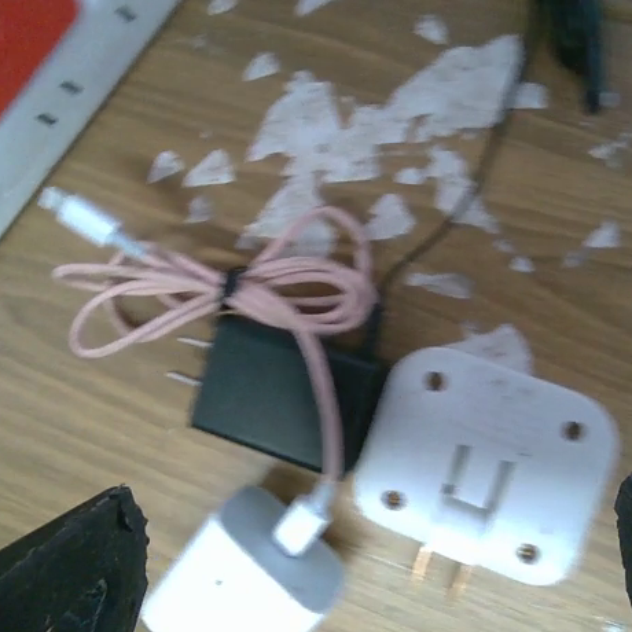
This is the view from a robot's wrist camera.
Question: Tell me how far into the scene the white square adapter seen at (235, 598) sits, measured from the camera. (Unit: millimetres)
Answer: Somewhere near 144 millimeters.

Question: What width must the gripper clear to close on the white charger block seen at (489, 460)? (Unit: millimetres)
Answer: 65 millimeters wide.

